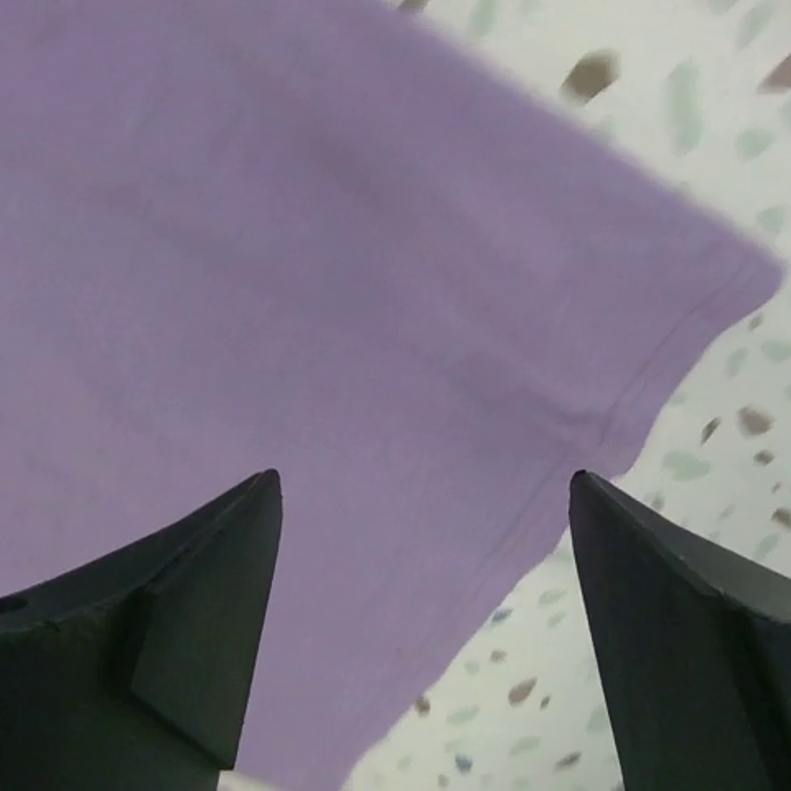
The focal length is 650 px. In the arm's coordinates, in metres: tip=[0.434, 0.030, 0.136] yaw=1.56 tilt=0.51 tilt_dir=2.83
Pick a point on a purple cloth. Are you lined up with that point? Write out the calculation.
Purple cloth: pixel (216, 239)
Going straight down, the gripper lands at: (376, 335)
Gap right in the image ≈ -0.057 m
Gap up in the image ≈ 0.039 m
Image right, in the arm's axes = (cos(yaw), sin(yaw)) = (cos(1.56), sin(1.56)) = (0.011, 1.000)
Image up, in the arm's axes = (-sin(yaw), cos(yaw)) = (-1.000, 0.011)
Move = gap right × image right + gap up × image up = -0.057 × (0.011, 1.000) + 0.039 × (-1.000, 0.011) = (-0.040, -0.057) m
Goal = tip + move = (0.434, 0.030) + (-0.040, -0.057) = (0.394, -0.027) m
Distance to move = √((-0.040)² + (-0.057)²) = 0.070 m
Lined up (within 0.02 m)? 0.070 ≥ 0.02, so no
